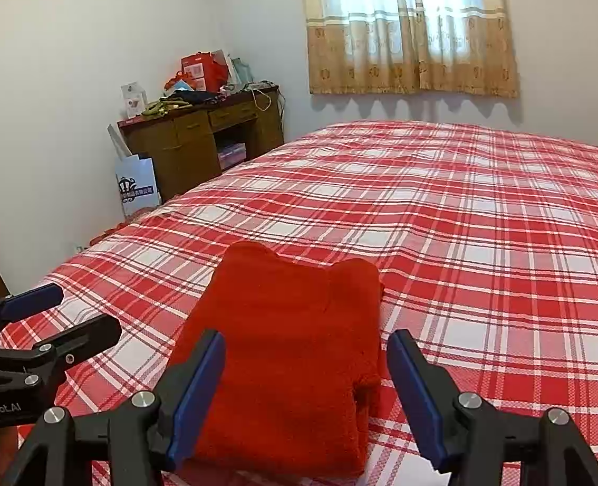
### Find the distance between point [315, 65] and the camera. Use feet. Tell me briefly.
7.1 ft.

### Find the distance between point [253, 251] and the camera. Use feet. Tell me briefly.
1.3 ft.

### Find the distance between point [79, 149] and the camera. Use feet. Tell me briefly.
5.4 ft.

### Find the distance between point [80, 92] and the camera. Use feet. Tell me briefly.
5.1 ft.

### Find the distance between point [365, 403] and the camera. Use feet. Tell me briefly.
0.7 ft.

